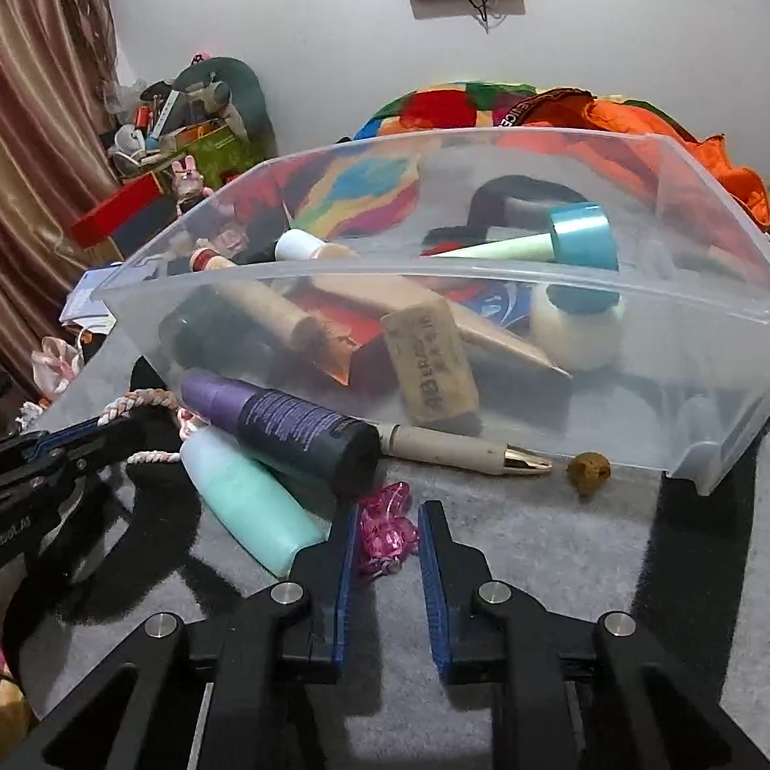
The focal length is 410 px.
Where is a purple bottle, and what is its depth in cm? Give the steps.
Pixel: (286, 418)
Endpoints: (267, 460), (290, 395)
Apparent size = sqrt((290 - 267)^2 + (460 - 395)^2) = 69 px
Real size ≈ 2.3 cm
Depth = focal length * real size / apparent size = 410 * 2.3 / 69 = 13.7 cm
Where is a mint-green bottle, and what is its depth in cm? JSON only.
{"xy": [246, 498], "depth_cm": 13.0}
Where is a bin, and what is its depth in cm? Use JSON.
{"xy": [724, 345], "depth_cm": 6.9}
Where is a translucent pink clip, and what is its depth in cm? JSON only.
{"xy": [388, 528], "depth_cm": 12.3}
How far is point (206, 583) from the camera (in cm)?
12.4
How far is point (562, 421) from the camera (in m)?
0.115
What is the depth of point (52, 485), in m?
0.111
